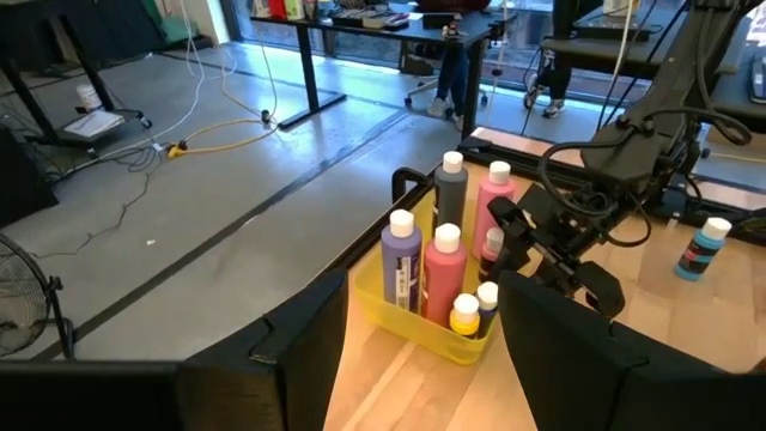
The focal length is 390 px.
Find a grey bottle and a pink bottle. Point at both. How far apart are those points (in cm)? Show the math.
Grey bottle: pixel (450, 175), depth: about 56.4 cm
Pink bottle: pixel (445, 250), depth: about 43.0 cm
Difference in the image plane: about 10.2 cm
Depth difference = 56.4 - 43.0 = 13.4 cm
Straight-line distance = sqrt(difference in the image plane^2 + depth difference^2) = sqrt(10.2^2 + 13.4^2) = 16.8 cm
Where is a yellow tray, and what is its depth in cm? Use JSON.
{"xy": [461, 348], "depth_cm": 45.4}
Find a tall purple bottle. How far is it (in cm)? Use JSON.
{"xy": [400, 237], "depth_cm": 45.7}
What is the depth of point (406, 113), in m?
3.170
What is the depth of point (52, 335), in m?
1.516
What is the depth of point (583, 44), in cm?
107.1
